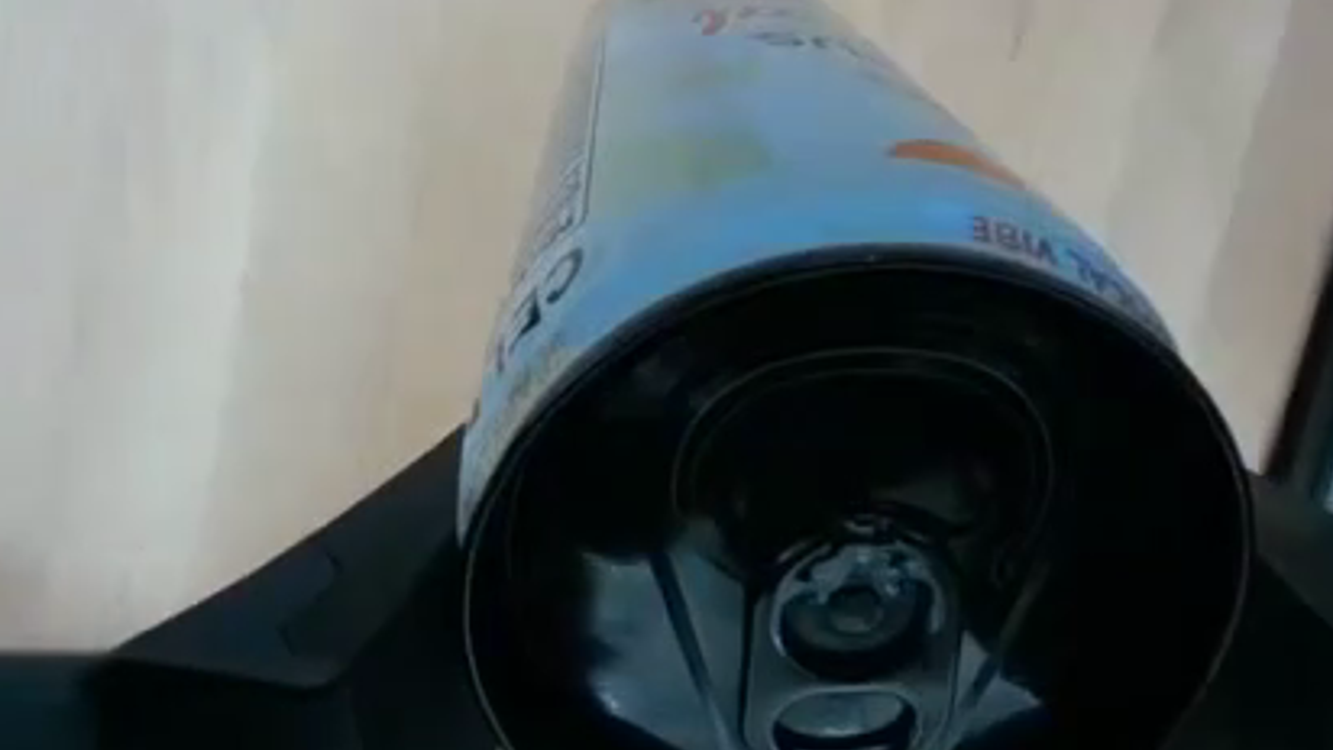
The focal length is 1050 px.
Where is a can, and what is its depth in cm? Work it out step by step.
Pixel: (852, 515)
Opposite edges: (479, 392), (1197, 386)
Size in the image = √((1197 - 479)² + (392 - 386)²) = 718 px
Physical size ≈ 4.9 cm
Distance = focal length × physical size / size in the image = 1050 × 4.9 / 718 = 7.2 cm
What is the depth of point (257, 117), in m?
0.332
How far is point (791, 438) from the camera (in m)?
0.073
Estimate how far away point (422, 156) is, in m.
0.342
